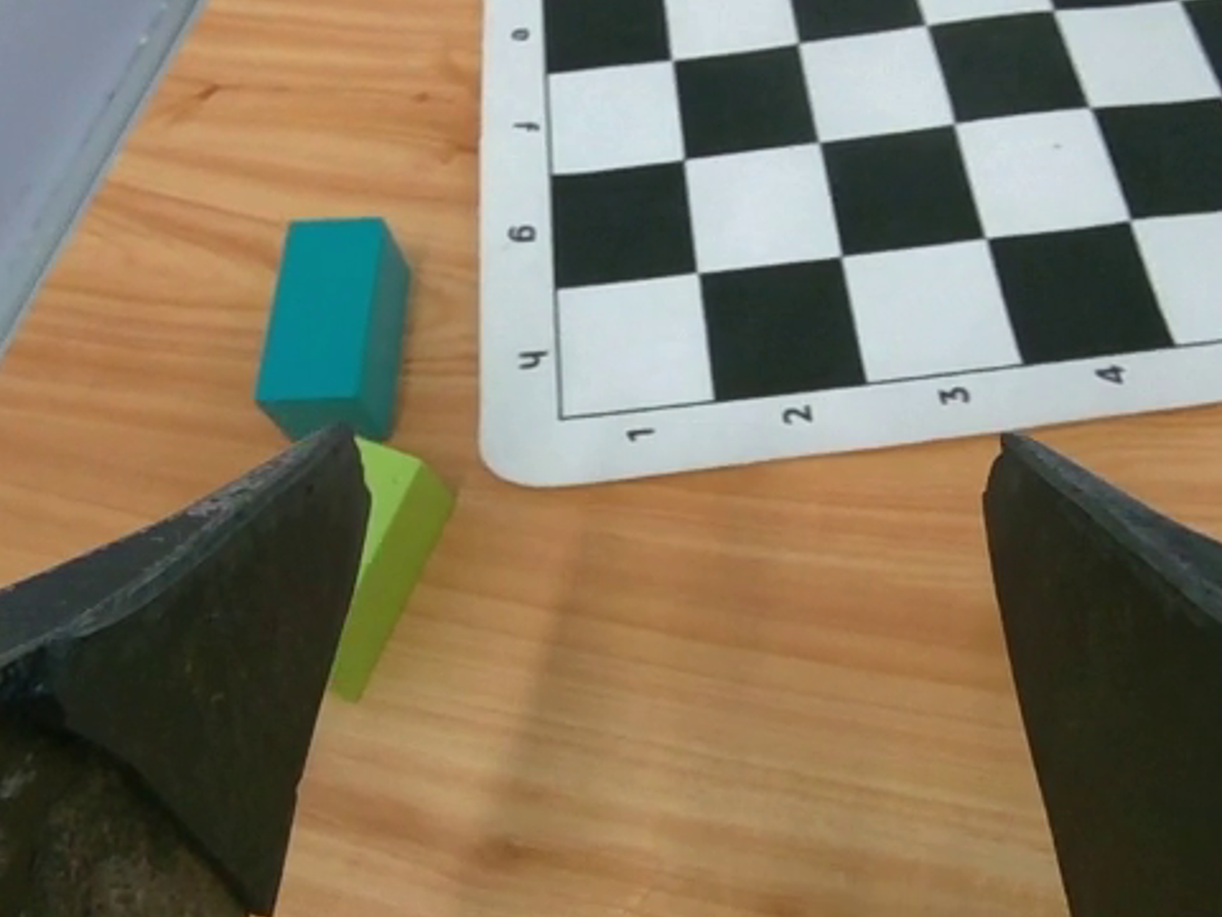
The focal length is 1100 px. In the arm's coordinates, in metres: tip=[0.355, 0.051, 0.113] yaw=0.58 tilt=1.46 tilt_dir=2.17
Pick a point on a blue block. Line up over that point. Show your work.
Blue block: pixel (332, 342)
Where the gripper would land: (726, 664)
Gap right in the picture ≈ -0.088 m
Gap up in the picture ≈ 0.068 m
Picture right, in the arm's axes = (cos(yaw), sin(yaw)) = (cos(0.58), sin(0.58)) = (0.836, 0.548)
Picture up, in the arm's axes = (-sin(yaw), cos(yaw)) = (-0.548, 0.836)
Move = gap right × picture right + gap up × picture up = -0.088 × (0.836, 0.548) + 0.068 × (-0.548, 0.836) = (-0.111, 0.009) m
Target = tip + move = (0.355, 0.051) + (-0.111, 0.009) = (0.244, 0.060) m
Length of the move = √((-0.111)² + 0.009²) = 0.111 m
Lined up already (within 0.02 m)? 0.111 ≥ 0.02, so no
